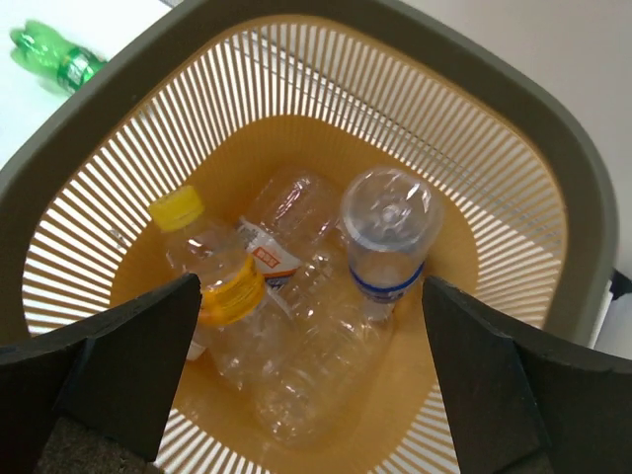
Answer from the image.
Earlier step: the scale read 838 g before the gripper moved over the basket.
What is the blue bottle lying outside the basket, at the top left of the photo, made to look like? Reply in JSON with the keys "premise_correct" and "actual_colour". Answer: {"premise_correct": false, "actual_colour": "green"}
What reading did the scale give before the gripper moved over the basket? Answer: The scale read 838 g.
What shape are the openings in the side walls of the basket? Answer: They are long, narrow slots.
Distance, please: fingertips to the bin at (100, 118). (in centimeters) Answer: 13 cm
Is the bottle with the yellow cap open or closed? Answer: Closed, cap on
